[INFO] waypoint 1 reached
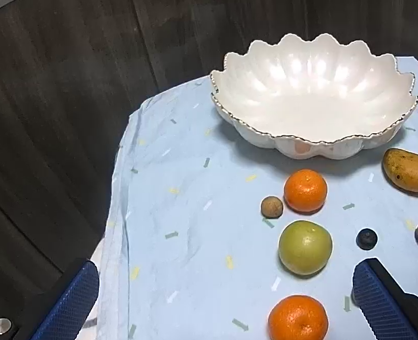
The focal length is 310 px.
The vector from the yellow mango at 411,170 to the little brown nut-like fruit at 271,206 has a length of 16.0 centimeters.
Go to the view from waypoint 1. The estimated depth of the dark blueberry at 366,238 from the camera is 26.6 centimeters.
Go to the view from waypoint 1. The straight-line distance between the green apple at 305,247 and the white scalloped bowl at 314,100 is 27.4 centimeters.
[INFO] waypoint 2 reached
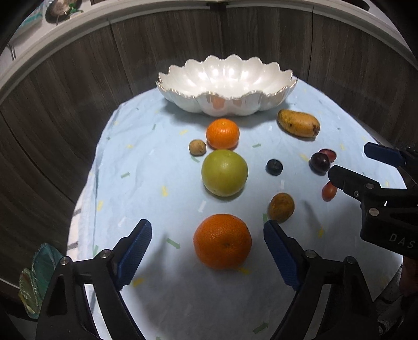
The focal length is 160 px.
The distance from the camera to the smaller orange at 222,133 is 19.8 centimeters.
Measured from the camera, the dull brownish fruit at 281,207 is 13.7 centimeters away.
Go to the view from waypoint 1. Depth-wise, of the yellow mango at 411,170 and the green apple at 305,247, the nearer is the green apple.
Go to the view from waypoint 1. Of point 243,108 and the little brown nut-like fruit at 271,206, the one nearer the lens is the little brown nut-like fruit at 271,206.
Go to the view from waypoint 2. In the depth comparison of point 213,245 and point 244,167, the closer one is point 213,245.
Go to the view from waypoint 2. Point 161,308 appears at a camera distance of 10.5 centimeters.
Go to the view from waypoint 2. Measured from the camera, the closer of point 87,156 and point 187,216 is point 187,216.
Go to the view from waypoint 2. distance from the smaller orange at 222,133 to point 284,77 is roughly 22.6 centimeters
